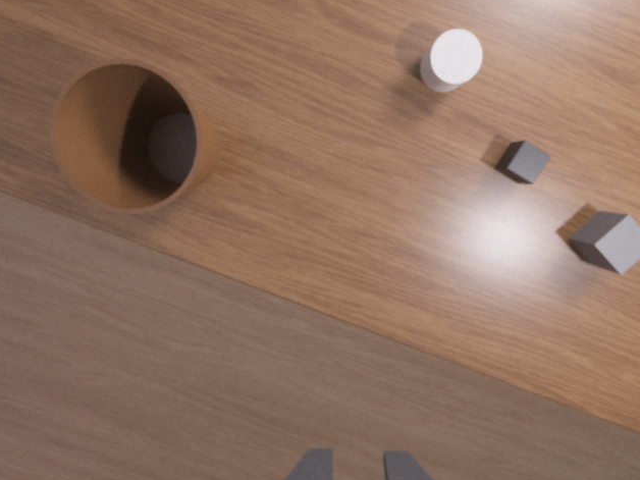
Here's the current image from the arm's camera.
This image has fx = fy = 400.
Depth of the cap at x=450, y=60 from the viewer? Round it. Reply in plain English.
Seen from the camera, the cap at x=450, y=60 lies at a depth of 29 cm.
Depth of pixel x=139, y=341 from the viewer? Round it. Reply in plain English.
Seen from the camera, pixel x=139, y=341 lies at a depth of 130 cm.
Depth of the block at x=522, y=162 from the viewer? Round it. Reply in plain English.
Seen from the camera, the block at x=522, y=162 lies at a depth of 30 cm.
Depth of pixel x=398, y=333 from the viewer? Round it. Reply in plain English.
Seen from the camera, pixel x=398, y=333 lies at a depth of 35 cm.
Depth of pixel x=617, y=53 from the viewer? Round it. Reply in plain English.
Seen from the camera, pixel x=617, y=53 lies at a depth of 31 cm.
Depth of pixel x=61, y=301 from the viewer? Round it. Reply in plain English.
Seen from the camera, pixel x=61, y=301 lies at a depth of 128 cm.
